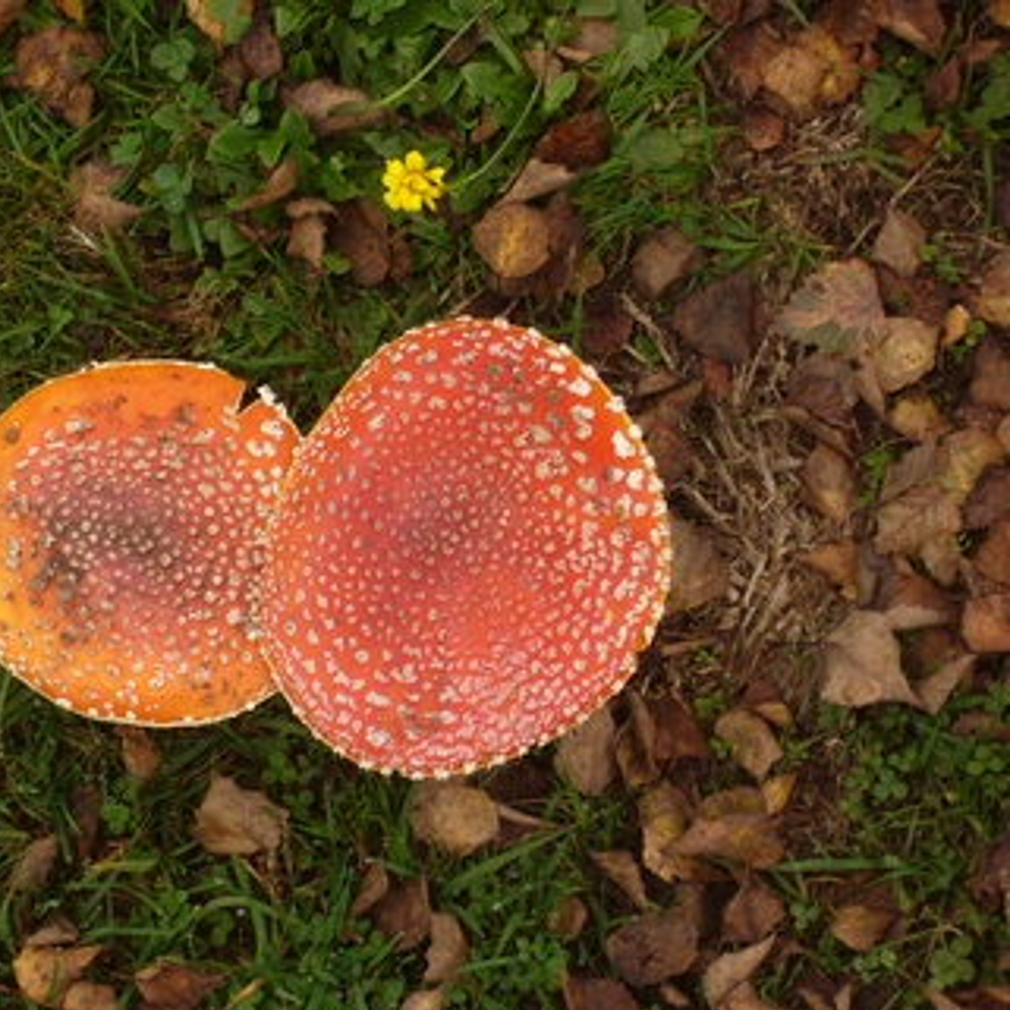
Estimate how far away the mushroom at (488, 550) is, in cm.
152.2
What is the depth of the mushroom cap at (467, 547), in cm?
152.2
